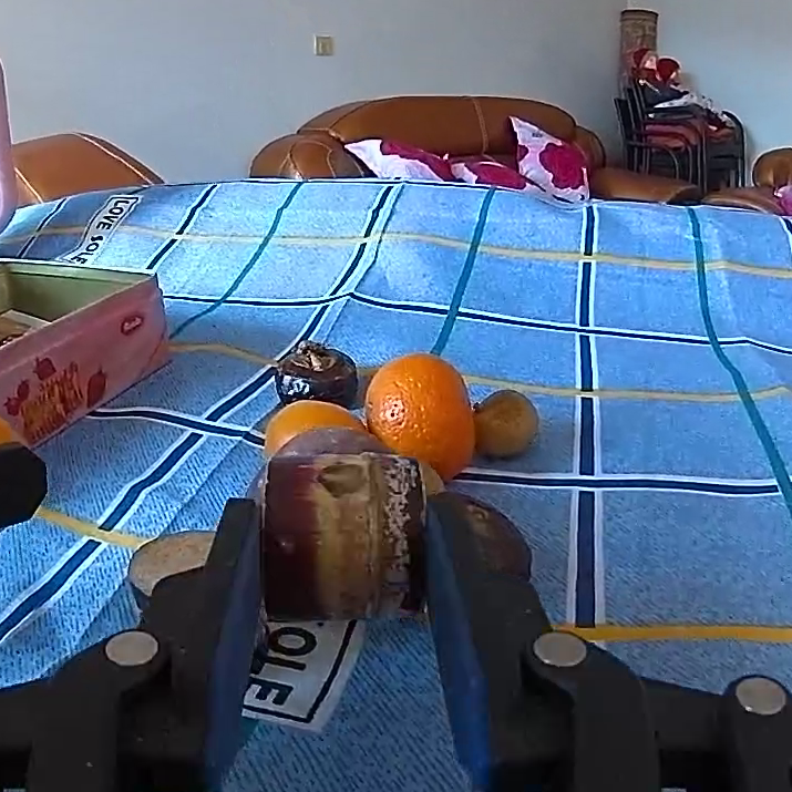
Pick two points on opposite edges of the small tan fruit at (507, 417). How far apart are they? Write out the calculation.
Physical span ≈ 2.6 cm
Opposite edges: (507, 390), (507, 458)
Span in pixels = 458 - 390 = 68 px
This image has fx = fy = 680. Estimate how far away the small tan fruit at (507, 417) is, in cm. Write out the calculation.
Distance from the camera = focal length × physical span / span in pixels = 680 × 2.6 / 68 = 26.0 cm
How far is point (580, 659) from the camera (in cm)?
7.5
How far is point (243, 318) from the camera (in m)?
0.42
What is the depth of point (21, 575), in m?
0.19
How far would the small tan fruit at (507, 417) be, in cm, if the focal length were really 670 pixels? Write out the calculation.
Distance from the camera = focal length × physical span / span in pixels = 670 × 2.6 / 68 = 25.6 cm
